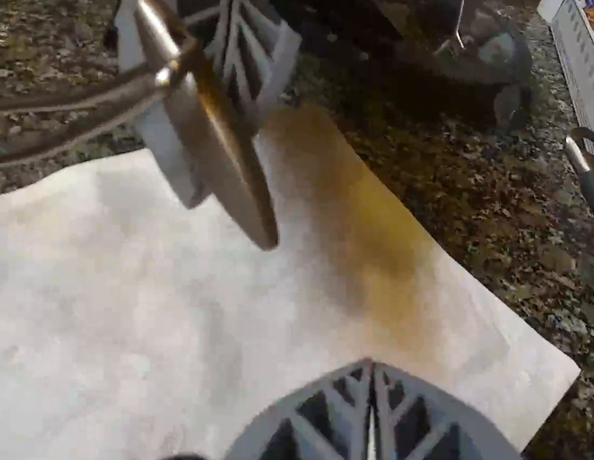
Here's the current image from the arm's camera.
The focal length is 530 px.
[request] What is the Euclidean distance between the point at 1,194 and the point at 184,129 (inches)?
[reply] My estimate is 6.5 in.
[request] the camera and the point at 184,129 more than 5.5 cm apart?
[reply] Yes
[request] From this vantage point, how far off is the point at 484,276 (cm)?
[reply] About 26.4 cm from the camera.
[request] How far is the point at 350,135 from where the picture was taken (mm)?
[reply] Estimated at 319 mm.
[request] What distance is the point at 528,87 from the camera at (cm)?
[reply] 41.1 cm from the camera.
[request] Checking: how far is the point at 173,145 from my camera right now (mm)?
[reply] 117 mm from the camera.
